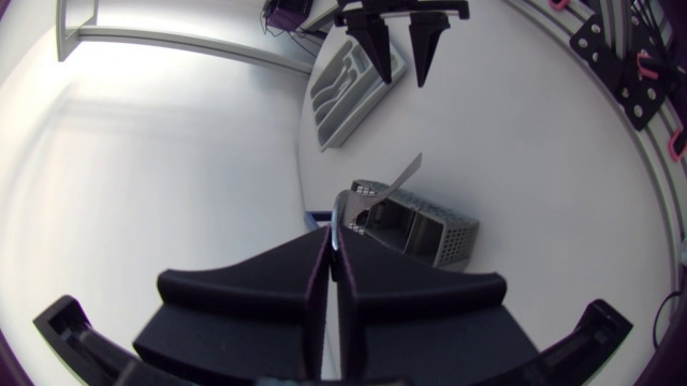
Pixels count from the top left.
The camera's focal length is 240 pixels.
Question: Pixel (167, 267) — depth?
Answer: I'd say 55.8 cm.

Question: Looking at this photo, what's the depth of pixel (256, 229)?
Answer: 77.5 cm.

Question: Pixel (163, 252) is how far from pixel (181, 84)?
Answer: 77.3 cm or so.

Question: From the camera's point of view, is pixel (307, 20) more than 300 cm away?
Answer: Nope.

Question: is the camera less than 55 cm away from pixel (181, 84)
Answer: Nope.

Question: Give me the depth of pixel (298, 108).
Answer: Around 122.5 cm.

